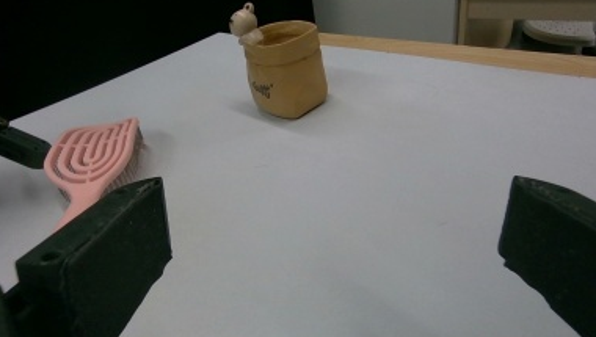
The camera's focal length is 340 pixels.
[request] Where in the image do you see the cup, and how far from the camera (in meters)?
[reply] [287, 68], 0.311 meters
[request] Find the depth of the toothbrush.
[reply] Not in frame.
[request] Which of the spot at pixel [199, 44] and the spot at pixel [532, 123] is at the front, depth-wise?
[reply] The spot at pixel [532, 123].
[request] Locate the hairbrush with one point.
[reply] [93, 155]
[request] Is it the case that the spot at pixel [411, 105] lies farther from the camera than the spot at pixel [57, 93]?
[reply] Nope.
